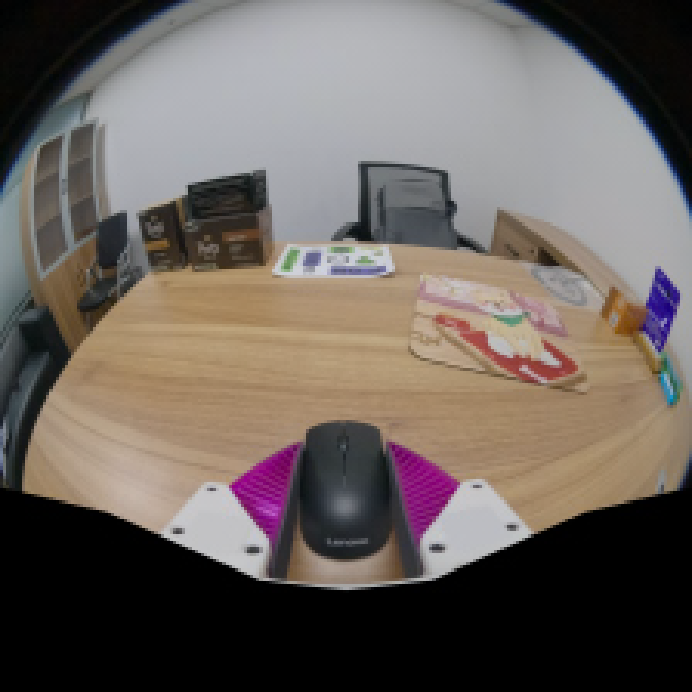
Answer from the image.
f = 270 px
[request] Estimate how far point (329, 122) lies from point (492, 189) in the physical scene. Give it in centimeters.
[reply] 106.2
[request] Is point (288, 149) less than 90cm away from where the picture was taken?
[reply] no
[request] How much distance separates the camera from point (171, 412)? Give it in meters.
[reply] 0.215
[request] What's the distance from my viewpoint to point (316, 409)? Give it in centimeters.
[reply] 22.9
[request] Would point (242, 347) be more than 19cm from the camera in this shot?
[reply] yes
